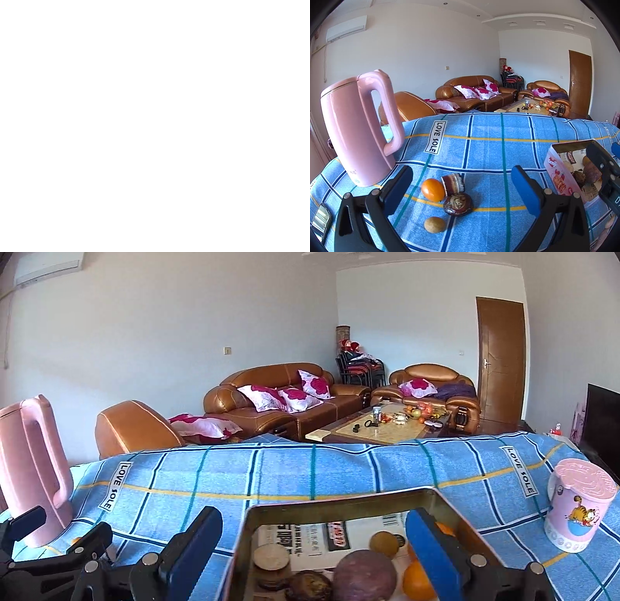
Measured from the camera, pixel [416, 59] is 1851 millimeters away.
The tin located at [556, 174] lies at roughly 153 millimeters from the camera.
The small brown round fruit located at [434, 224] appears at a camera distance of 112 millimeters.
The camera sees pixel [503, 97] at a depth of 2549 millimeters.
From where the picture was taken, pixel [501, 125] is about 278 millimeters away.
